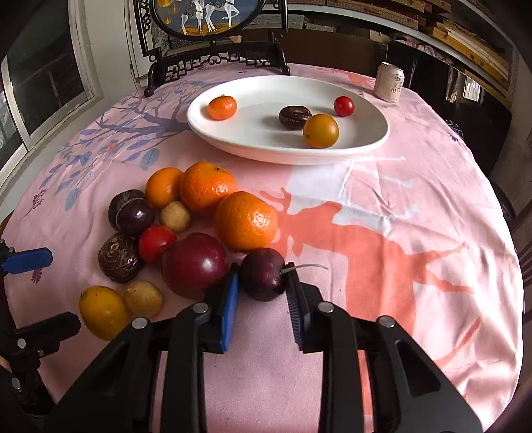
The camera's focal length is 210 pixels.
Question: Is the small orange @ [244, 220] wider than 3 in across? Write 1 for yes and 0 for no.
Answer: 0

Question: In relation to the red round fruit @ [156, 238], is the red tomato @ [344, 107] right or left in the image?
Answer: right

Question: Which horizontal direction in the frame leads the small orange @ [244, 220] to the red tomato @ [344, 107]?
Answer: right

Question: On screen, is the white plate @ [255, 134] positioned down or up compared with the red round fruit @ [156, 238]?
Answer: up

Question: Tell me whether the red tomato @ [344, 107] needs to go down or up in the image to reach the small orange @ [244, 220].
Answer: down

